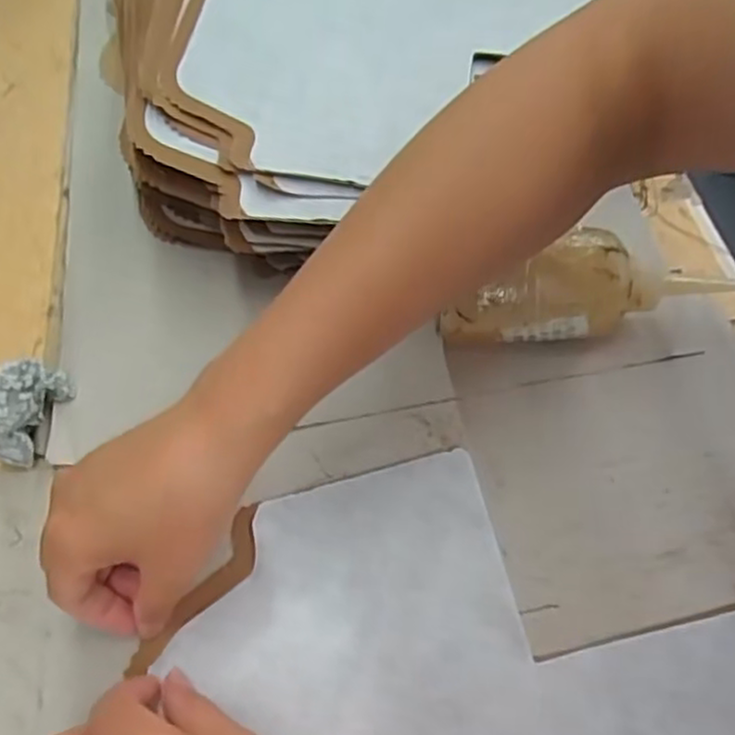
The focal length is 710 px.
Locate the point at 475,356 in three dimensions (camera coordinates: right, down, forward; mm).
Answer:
(62, -5, 395)

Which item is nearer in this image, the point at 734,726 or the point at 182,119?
the point at 734,726

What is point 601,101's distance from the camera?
0.277 m

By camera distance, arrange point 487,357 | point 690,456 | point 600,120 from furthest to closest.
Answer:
point 487,357 → point 690,456 → point 600,120

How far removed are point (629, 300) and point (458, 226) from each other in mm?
129

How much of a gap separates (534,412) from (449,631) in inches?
4.83

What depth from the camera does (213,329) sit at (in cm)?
43.8

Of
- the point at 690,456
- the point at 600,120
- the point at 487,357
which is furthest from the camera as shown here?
the point at 487,357

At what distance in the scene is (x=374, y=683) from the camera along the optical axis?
0.315 metres

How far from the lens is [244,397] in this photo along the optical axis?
283 mm

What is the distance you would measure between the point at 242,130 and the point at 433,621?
0.283 metres

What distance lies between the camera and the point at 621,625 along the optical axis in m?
0.321

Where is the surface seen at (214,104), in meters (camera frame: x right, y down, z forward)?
(-0.087, -0.150, 0.421)

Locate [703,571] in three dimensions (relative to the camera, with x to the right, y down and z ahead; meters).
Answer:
(0.161, 0.098, 0.330)

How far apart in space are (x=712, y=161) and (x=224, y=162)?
246 mm

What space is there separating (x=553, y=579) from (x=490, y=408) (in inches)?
3.73

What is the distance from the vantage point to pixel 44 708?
0.323 meters

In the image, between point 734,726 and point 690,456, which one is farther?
point 690,456

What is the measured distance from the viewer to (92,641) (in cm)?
33.8

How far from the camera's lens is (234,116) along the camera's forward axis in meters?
0.416

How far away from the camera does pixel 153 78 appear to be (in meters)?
0.436

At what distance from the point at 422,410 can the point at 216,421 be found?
0.447 ft
